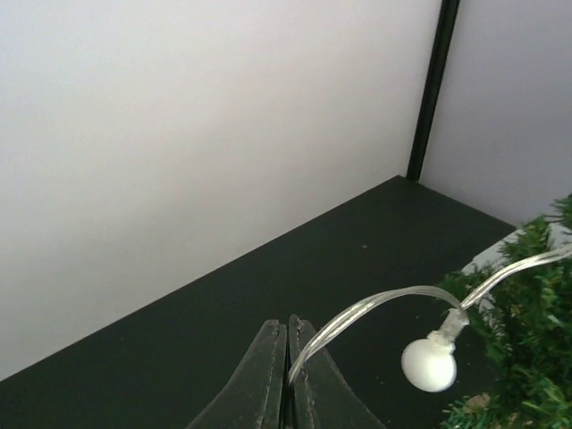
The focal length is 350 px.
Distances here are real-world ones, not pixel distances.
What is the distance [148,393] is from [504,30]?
929mm

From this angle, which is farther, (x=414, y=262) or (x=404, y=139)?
(x=404, y=139)

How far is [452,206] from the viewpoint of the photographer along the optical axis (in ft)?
2.777

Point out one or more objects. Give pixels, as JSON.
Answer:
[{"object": "bulb", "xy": [429, 365]}]

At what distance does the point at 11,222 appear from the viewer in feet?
1.382

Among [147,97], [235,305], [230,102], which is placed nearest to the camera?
[147,97]

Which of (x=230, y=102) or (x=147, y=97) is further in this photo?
(x=230, y=102)

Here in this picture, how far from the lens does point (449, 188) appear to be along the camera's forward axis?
3.128ft

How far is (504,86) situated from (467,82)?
81mm

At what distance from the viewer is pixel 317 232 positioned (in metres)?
0.774

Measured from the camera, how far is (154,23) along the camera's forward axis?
0.423 metres

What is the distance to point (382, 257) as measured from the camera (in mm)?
706

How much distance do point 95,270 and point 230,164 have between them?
0.265 meters

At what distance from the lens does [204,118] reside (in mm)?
523

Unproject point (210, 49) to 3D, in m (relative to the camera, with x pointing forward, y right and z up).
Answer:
(0.482, -0.106, 0.231)

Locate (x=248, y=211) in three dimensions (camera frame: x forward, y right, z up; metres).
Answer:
(0.672, -0.073, 0.011)

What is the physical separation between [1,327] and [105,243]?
0.554 ft

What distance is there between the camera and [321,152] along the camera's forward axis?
0.728 meters
